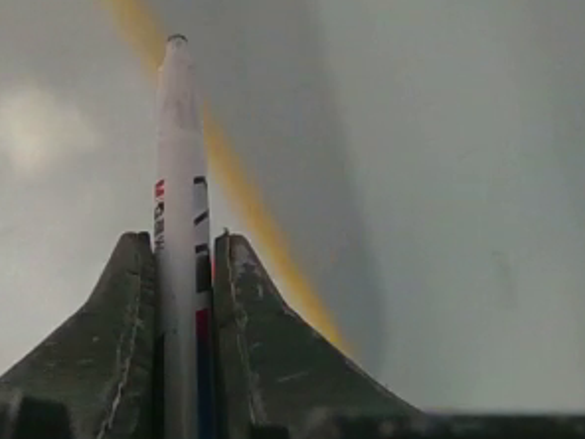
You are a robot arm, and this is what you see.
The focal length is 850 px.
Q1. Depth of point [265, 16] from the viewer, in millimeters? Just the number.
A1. 397

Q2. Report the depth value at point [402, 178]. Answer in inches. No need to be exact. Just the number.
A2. 15

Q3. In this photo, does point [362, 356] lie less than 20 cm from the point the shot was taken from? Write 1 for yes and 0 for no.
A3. 0

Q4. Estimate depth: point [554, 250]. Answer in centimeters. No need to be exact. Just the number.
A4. 37

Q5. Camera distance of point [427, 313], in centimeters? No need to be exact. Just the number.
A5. 37

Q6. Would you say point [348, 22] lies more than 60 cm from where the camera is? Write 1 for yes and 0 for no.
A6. 0

